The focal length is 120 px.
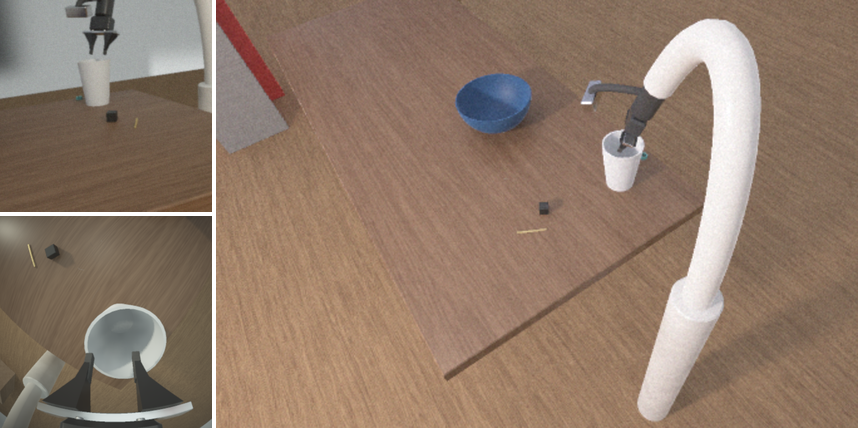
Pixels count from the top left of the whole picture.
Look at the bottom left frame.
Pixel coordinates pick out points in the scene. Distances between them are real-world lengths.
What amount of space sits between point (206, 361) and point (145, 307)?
4.784 ft

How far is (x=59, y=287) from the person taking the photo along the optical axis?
21.1 cm

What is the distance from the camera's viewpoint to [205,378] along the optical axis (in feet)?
3.565

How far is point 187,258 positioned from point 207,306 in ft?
3.365

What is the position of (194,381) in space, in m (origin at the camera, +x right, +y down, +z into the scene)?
(1.098, 0.802, 1.091)

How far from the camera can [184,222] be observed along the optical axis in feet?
0.505

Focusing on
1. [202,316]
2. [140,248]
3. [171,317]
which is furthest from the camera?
[202,316]

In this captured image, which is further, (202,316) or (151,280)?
(202,316)

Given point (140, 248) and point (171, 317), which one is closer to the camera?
point (140, 248)

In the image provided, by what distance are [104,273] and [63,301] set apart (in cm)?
9.2

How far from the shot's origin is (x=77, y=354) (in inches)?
9.79

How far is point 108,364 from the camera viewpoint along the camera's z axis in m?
0.141

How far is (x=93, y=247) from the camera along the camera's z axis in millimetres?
188

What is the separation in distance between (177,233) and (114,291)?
0.615 feet

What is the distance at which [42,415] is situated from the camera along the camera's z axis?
1.432 meters

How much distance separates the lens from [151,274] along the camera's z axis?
19.6 centimetres

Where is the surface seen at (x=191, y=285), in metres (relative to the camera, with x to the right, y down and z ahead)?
(0.179, -0.076, 0.195)

